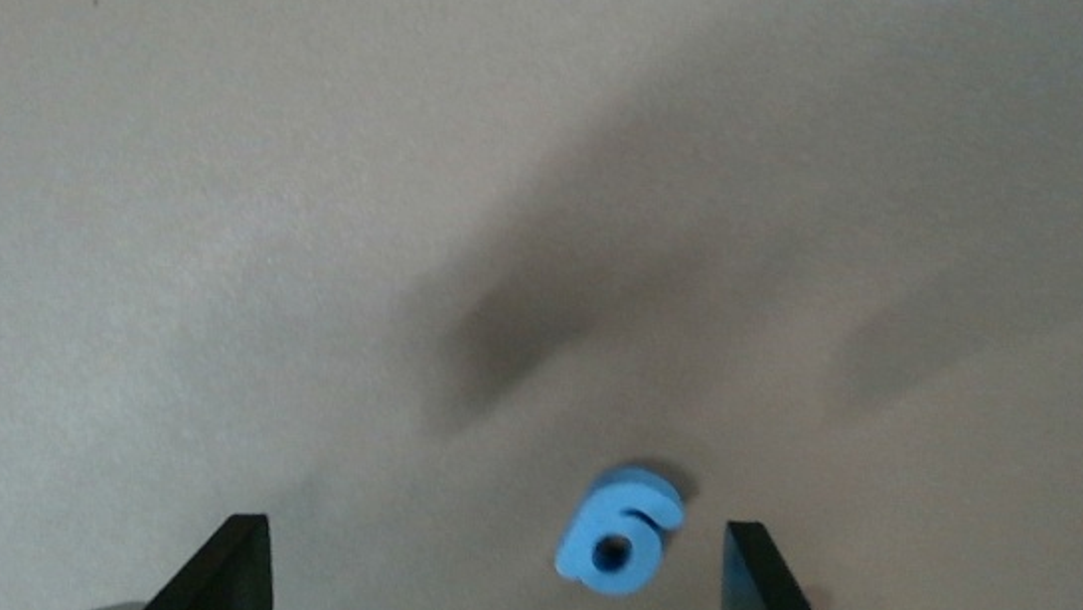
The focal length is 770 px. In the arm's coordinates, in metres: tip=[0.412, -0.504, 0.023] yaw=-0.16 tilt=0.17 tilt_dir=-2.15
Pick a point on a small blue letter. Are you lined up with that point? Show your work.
Small blue letter: pixel (617, 533)
Spot straight below the gripper: (514, 481)
Gap right in the image ≈ 0.025 m
Gap up in the image ≈ -0.010 m
Image right, in the arm's axes = (cos(yaw), sin(yaw)) = (cos(-0.16), sin(-0.16)) = (0.987, -0.159)
Image up, in the arm's axes = (-sin(yaw), cos(yaw)) = (0.159, 0.987)
Move = gap right × image right + gap up × image up = 0.025 × (0.987, -0.159) + (-0.010) × (0.159, 0.987) = (0.023, -0.014) m
Target = tip + move = (0.412, -0.504) + (0.023, -0.014) = (0.435, -0.518) m
Length of the move = √(0.023² + (-0.014)²) = 0.027 m
Lined up (within 0.02 m)? 0.027 ≥ 0.02, so no
